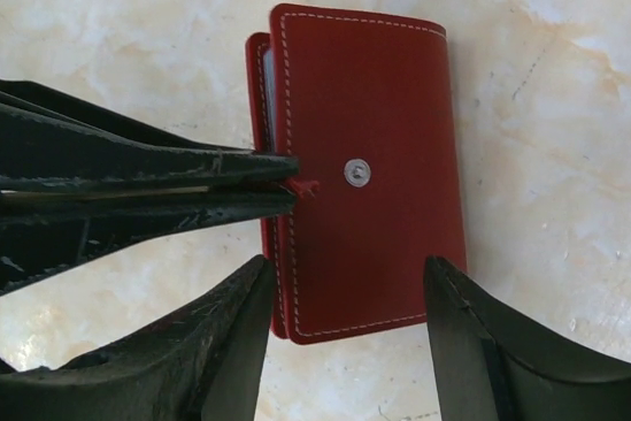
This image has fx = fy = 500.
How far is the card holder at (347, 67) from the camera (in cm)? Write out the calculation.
Actual size ≈ 10.0 cm
Edge pixels: (342, 11), (371, 332)
Apparent size = √((371 - 342)² + (332 - 11)²) = 322 px
Depth = focal length × actual size / apparent size = 500 × 10.0 / 322 = 15.5 cm
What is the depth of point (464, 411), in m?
0.099
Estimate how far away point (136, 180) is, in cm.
10.0
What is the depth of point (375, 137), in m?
0.158
